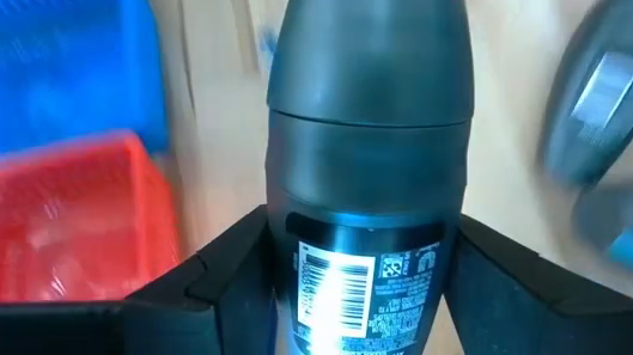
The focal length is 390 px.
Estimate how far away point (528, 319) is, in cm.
6.3
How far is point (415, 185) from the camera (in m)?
0.072
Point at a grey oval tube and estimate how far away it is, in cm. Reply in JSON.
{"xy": [370, 87], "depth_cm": 6.9}
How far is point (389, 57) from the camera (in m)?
0.068
